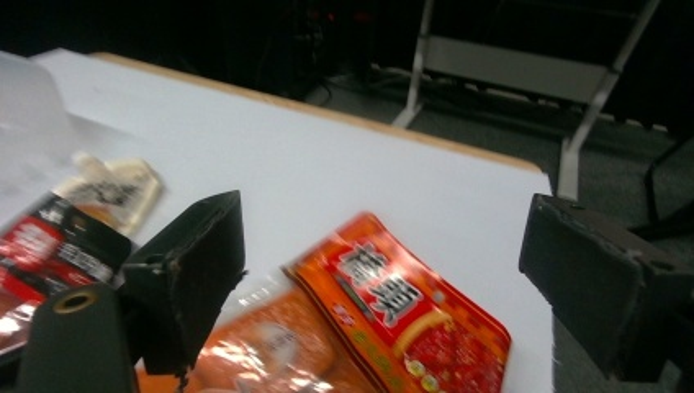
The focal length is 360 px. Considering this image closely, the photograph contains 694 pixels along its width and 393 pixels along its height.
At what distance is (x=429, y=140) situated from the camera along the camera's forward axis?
477mm

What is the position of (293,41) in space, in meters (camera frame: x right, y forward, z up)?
(-0.237, 1.606, 0.697)

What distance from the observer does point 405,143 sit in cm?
44.0

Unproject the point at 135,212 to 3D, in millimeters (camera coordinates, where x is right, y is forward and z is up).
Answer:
(-189, 317, -15)

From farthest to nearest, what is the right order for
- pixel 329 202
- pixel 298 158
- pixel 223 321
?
pixel 298 158 → pixel 329 202 → pixel 223 321

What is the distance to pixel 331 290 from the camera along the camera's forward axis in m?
0.257

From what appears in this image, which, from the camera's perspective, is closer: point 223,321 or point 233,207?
point 233,207

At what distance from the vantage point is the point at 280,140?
435 millimetres

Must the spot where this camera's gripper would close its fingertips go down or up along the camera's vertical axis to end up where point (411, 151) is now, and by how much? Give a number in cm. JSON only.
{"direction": "up", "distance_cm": 6.0}

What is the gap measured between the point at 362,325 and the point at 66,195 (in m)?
0.296

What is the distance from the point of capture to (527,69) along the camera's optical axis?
1.508 m

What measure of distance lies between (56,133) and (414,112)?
161.2 centimetres

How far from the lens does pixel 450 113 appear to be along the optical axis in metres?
1.851

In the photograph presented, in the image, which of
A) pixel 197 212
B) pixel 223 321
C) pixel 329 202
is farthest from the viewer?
pixel 329 202

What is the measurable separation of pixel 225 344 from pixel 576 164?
168.3 centimetres

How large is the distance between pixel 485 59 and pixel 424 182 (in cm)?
141.6

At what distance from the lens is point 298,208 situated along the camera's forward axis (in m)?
0.343

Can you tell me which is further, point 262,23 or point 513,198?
point 262,23

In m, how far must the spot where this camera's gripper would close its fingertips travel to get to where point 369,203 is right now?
0.241

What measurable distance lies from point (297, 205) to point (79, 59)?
537mm

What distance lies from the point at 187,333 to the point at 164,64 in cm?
175.9

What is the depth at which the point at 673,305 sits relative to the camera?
0.198 ft

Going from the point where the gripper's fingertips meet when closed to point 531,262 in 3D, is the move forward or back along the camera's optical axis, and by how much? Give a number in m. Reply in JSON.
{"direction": "back", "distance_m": 0.021}

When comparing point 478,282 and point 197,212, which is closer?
point 197,212

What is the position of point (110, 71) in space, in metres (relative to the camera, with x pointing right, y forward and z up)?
(-0.379, 0.568, 0.200)

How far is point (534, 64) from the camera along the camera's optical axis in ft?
4.873

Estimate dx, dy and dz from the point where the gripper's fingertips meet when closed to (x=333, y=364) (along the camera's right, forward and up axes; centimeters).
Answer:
(-1.7, 10.1, -9.5)
